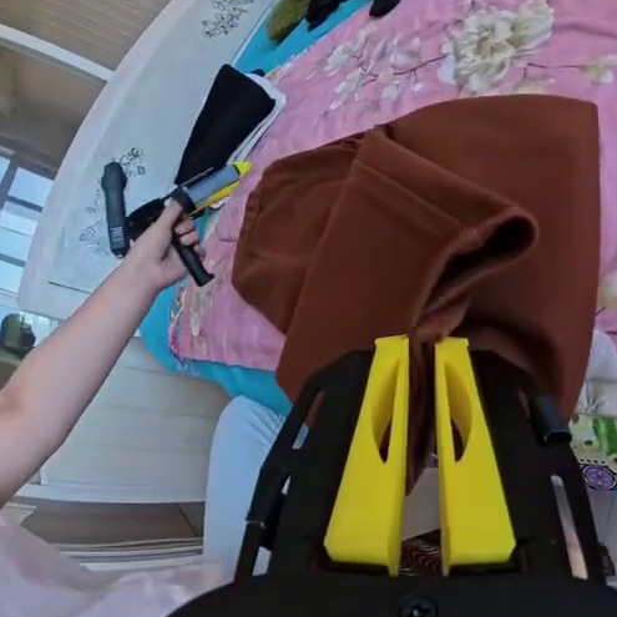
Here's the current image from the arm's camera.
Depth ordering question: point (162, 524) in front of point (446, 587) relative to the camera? nope
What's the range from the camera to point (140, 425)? around 123 cm
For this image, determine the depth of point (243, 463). around 42 cm
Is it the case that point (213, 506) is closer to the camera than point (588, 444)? nope
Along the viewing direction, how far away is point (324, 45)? around 63 cm
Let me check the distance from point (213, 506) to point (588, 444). around 43 cm
